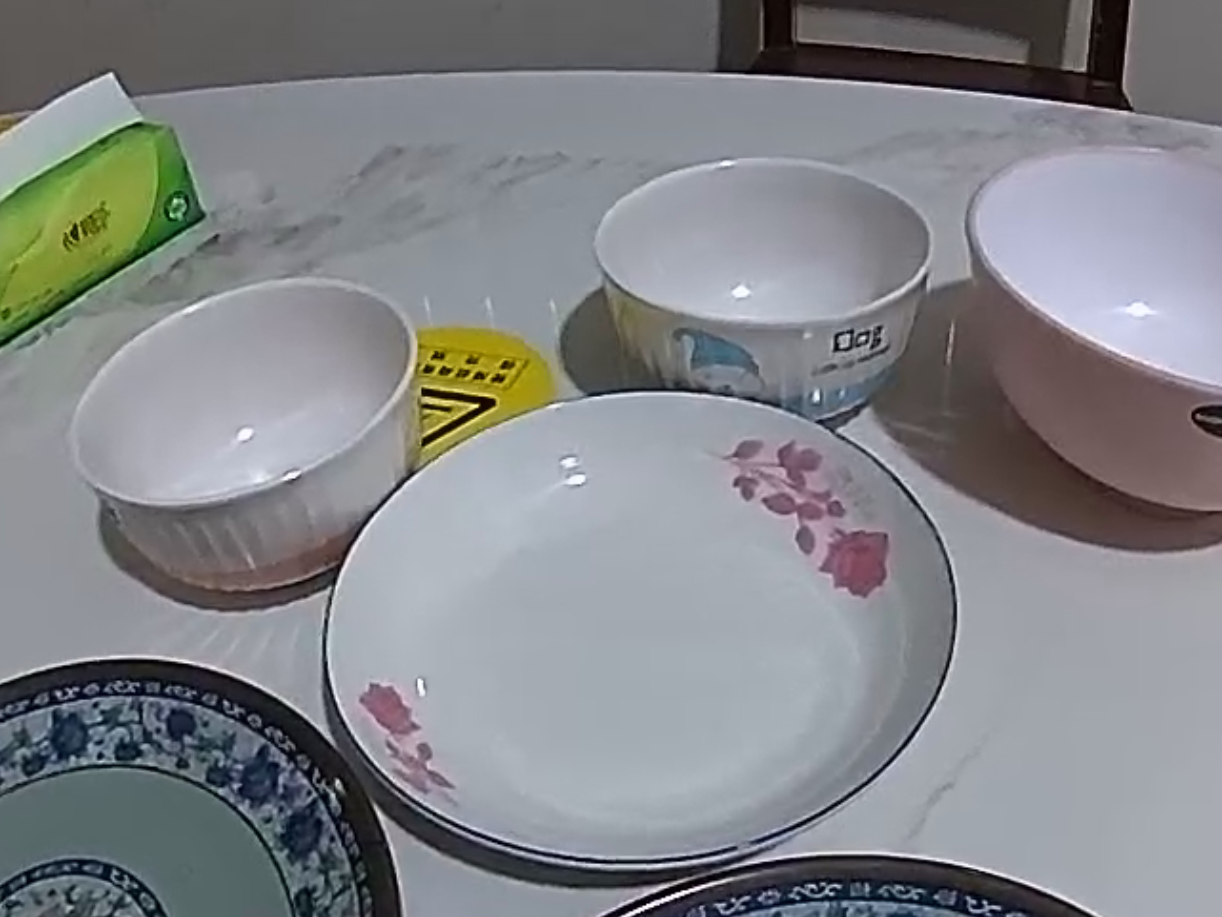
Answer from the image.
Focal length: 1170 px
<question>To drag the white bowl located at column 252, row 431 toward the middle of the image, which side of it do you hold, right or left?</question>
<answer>right</answer>
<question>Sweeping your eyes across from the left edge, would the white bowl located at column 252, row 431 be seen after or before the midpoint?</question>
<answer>before</answer>
